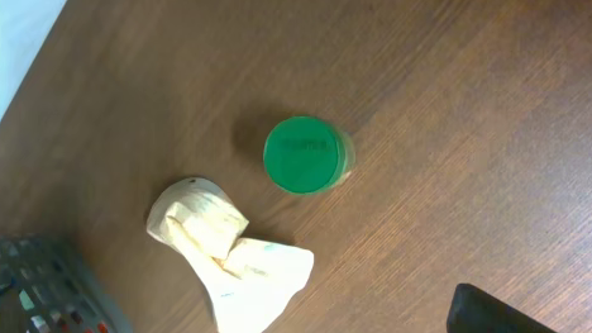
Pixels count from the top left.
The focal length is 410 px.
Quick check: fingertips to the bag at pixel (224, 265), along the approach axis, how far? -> About 25.0 cm.
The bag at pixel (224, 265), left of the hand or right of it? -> Left.
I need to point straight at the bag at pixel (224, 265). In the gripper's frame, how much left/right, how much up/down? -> Left 1.7 cm, down 19.4 cm.
